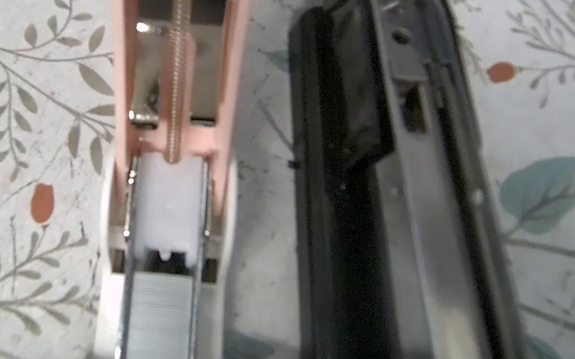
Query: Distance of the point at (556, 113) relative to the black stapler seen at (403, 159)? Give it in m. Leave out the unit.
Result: 0.069
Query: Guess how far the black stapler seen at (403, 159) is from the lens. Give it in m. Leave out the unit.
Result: 0.097
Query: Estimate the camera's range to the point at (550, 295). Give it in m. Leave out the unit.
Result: 0.129
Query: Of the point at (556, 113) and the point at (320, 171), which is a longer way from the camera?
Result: point at (556, 113)
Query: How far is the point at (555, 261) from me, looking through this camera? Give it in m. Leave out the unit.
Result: 0.132
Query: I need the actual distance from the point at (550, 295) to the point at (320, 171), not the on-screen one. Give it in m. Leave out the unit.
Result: 0.059
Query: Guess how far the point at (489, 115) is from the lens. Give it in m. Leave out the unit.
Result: 0.140
